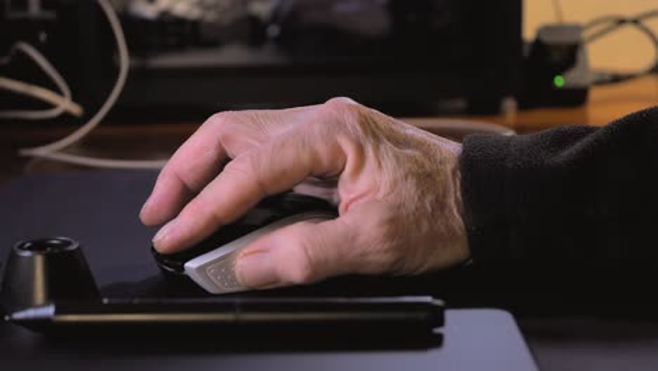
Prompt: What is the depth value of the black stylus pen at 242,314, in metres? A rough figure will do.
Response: 0.53 metres

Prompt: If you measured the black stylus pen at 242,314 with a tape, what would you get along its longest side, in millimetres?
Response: 155 millimetres

